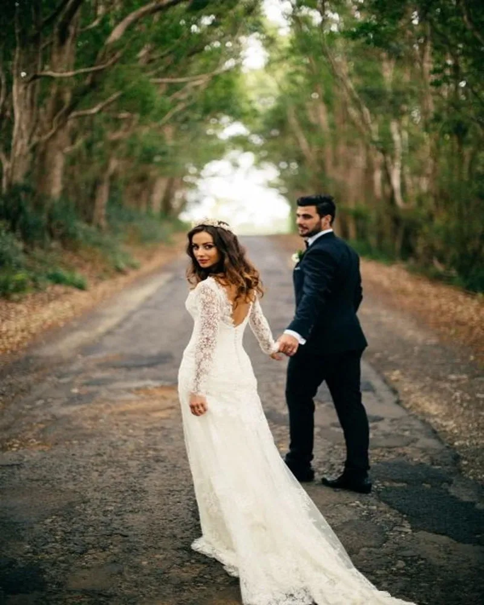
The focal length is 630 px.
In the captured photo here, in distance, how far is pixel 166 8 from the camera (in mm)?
12281

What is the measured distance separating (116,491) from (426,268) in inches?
615

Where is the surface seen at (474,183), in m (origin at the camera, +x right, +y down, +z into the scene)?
(5.18, -2.65, 14.15)

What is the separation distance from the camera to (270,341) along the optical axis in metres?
4.35

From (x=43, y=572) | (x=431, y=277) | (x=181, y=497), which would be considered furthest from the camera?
(x=431, y=277)

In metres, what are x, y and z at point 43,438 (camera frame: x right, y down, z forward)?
(-1.85, 1.26, 5.89)

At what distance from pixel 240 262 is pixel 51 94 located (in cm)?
1391

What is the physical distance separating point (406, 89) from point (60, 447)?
1594cm

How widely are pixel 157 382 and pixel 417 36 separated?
10.8m

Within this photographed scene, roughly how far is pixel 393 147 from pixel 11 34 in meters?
12.1

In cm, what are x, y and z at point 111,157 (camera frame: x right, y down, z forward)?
(-536, -596, 2606)

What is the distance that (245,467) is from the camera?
3793 mm

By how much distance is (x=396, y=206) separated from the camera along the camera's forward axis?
71.2 feet

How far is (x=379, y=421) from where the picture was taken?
6.45 m

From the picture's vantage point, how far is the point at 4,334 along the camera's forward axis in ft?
34.1

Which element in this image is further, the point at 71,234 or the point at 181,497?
the point at 71,234

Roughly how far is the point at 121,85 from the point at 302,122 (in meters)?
21.1

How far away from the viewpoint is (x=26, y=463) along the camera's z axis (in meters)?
5.31

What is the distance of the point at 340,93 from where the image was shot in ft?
77.2

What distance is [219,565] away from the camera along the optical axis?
3746 mm

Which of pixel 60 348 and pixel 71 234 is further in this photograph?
pixel 71 234

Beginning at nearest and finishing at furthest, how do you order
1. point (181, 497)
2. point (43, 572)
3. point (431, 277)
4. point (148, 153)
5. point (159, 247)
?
1. point (43, 572)
2. point (181, 497)
3. point (431, 277)
4. point (148, 153)
5. point (159, 247)

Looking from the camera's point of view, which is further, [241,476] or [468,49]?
[468,49]
